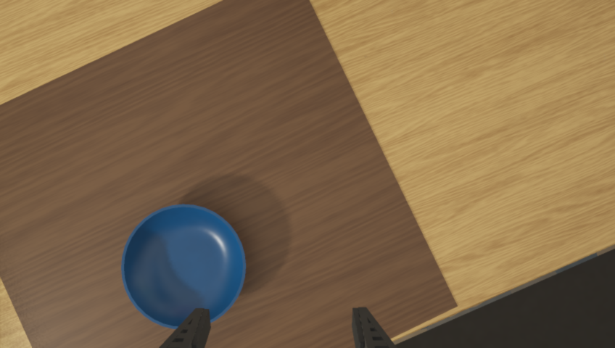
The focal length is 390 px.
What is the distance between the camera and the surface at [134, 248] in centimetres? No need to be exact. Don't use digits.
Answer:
forty-two centimetres
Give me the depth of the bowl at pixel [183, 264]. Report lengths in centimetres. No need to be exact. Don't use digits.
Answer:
forty-four centimetres
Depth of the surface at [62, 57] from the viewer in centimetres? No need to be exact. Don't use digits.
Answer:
forty-five centimetres
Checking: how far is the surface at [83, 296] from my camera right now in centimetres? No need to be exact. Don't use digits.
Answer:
forty-four centimetres
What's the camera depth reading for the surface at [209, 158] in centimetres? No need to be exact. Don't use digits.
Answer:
forty-four centimetres
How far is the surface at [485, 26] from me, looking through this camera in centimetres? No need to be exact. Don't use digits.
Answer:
forty-five centimetres
